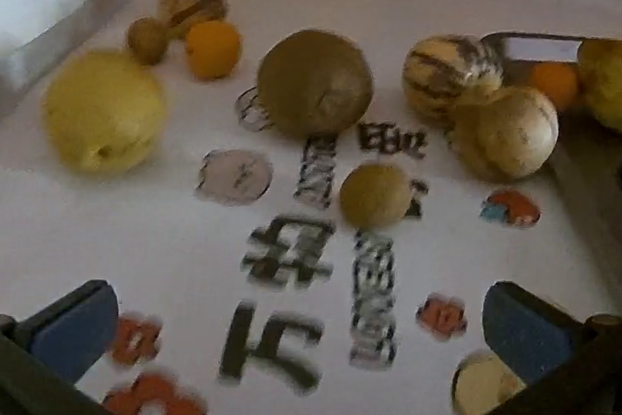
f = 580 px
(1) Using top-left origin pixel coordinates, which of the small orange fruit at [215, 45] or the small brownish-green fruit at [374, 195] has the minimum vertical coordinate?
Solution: the small orange fruit
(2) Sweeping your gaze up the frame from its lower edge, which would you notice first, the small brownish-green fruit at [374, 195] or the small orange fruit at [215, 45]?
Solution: the small brownish-green fruit
